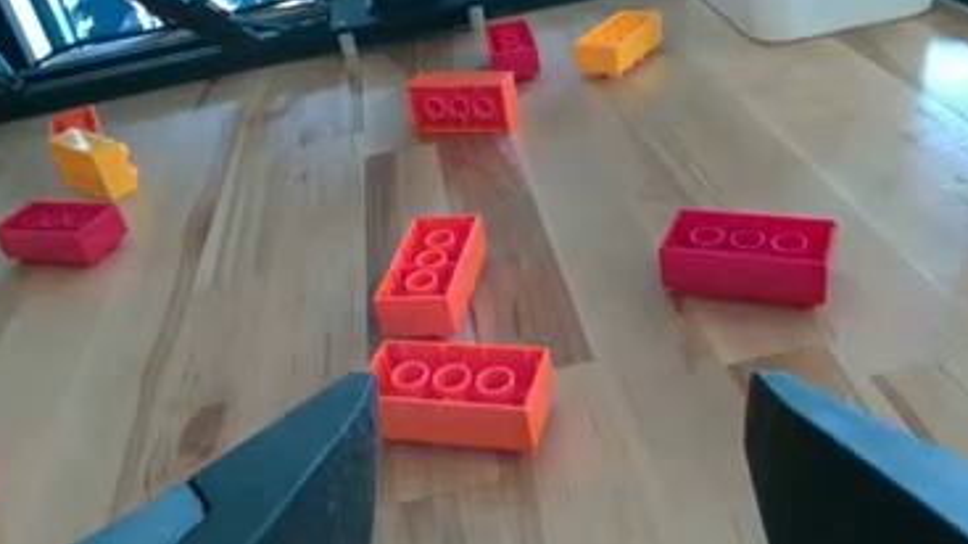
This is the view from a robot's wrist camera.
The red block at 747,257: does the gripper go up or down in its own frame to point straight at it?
Down
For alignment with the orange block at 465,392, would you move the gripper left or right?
Left
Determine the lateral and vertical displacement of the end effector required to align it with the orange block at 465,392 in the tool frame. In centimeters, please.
Left 2.0 cm, down 9.0 cm
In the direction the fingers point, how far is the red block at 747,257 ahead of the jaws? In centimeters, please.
~21.5 cm
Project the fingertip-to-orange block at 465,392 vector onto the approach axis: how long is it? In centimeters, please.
~16.6 cm
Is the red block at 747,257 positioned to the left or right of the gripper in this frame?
Right
